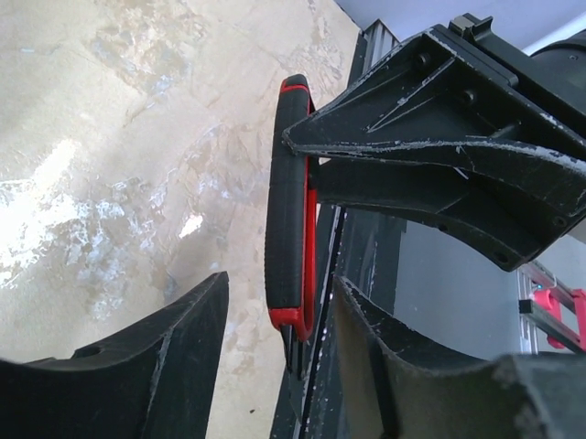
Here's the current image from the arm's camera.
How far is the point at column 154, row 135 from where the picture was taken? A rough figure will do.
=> The point at column 154, row 135 sits about 34 cm away.
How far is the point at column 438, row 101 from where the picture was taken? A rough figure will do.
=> The point at column 438, row 101 sits about 16 cm away.
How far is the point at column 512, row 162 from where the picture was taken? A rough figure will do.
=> The point at column 512, row 162 sits about 13 cm away.
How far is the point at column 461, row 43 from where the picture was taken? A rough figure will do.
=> The point at column 461, row 43 sits about 15 cm away.
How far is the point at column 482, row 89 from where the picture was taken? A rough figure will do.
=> The point at column 482, row 89 sits about 14 cm away.
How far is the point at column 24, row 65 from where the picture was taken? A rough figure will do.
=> The point at column 24, row 65 sits about 28 cm away.
